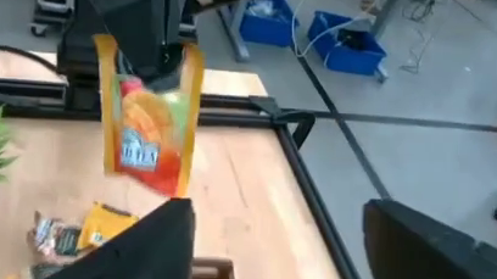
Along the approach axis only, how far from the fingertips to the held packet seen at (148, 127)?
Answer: 3.6 in.
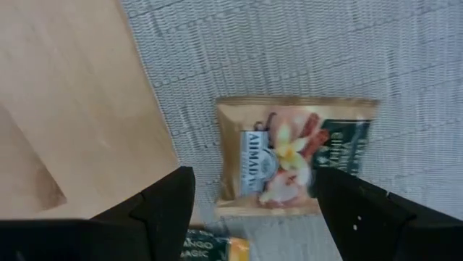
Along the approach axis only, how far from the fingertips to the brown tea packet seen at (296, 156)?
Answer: 0.3 in.
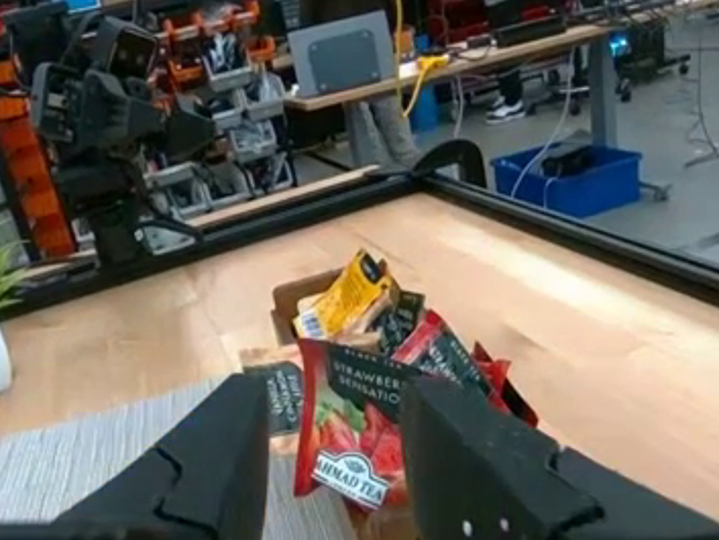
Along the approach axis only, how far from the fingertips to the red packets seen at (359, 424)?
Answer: 5.5 in.
